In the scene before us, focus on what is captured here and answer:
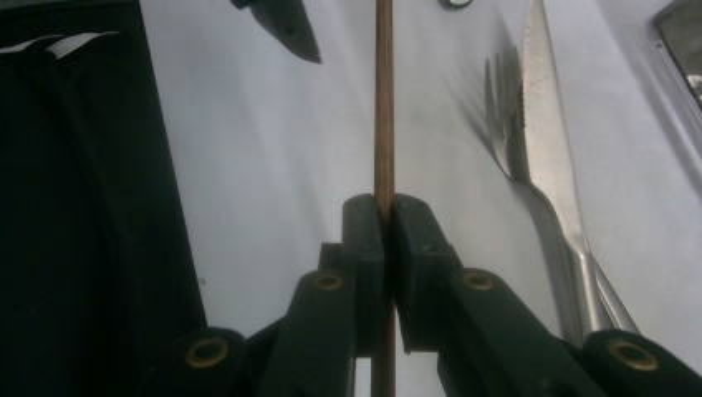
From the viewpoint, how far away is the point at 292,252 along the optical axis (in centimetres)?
16.1

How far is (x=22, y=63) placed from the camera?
0.723ft

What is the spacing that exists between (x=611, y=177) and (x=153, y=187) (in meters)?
0.233

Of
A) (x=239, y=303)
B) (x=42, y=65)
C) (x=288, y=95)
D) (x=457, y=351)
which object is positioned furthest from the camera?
(x=42, y=65)

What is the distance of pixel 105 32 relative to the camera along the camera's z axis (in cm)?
29.5

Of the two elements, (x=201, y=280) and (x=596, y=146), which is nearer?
(x=201, y=280)

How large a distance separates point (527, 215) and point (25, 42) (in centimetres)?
38.3

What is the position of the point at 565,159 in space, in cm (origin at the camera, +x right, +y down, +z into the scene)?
(9.8, -1.8, 16.3)

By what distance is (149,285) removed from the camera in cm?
17.1

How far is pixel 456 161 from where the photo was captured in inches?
6.89

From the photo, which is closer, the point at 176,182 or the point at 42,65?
the point at 176,182

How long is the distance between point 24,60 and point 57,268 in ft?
0.473

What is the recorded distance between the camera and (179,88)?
0.174 meters

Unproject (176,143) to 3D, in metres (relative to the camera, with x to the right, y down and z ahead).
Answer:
(-0.082, -0.026, 0.168)

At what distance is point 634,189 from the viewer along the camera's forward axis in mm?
178

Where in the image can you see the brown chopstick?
(383, 100)

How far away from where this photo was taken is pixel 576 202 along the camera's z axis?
0.161m

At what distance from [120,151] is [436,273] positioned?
19.5cm
